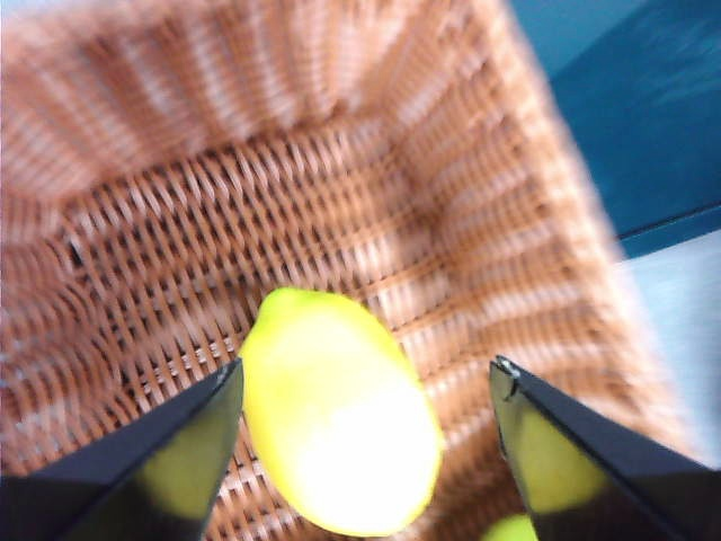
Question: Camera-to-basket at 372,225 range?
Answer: 0.210 m

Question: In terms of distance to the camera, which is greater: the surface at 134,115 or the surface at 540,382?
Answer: the surface at 134,115

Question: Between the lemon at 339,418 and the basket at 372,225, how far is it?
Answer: 0.123 m

